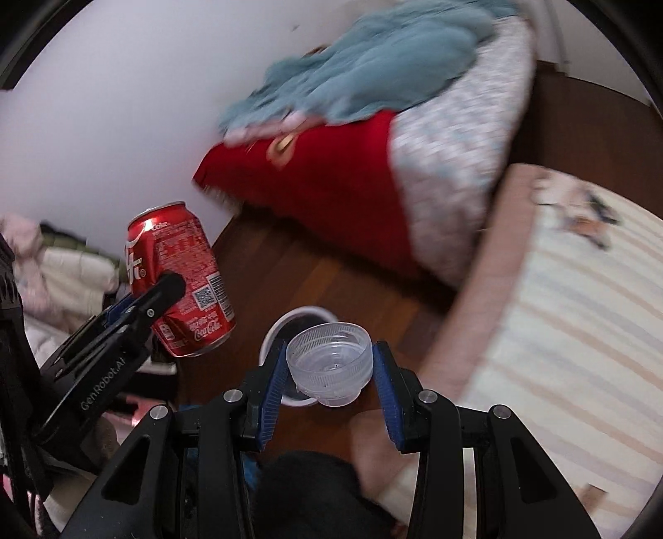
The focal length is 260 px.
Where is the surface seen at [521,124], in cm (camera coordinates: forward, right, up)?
(37.2, 43.2, 35.6)

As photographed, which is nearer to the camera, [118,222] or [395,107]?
[395,107]

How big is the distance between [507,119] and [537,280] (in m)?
0.352

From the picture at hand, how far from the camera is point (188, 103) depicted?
1.094 meters

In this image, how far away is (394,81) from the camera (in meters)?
0.423

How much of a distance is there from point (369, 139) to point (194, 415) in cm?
52.1

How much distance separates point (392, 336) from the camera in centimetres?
77.5

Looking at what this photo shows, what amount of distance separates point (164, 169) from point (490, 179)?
1.593 meters

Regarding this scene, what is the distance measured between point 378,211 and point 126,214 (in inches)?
57.34

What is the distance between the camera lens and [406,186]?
1.460 ft

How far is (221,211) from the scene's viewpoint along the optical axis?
5.122ft

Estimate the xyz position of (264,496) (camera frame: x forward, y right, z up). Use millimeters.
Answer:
(223, -79, -263)

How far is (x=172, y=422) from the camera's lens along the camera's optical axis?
0.063 metres

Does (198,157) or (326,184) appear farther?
(198,157)

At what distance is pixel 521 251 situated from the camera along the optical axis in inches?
10.73

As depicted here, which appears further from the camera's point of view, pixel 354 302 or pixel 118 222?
pixel 118 222

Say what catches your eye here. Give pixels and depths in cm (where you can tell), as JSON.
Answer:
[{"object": "small clear plastic cup", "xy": [329, 358]}, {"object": "white round trash bin", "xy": [275, 327], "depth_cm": 66.9}, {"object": "striped cloth", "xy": [580, 331]}]

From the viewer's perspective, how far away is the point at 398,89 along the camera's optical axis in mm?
434
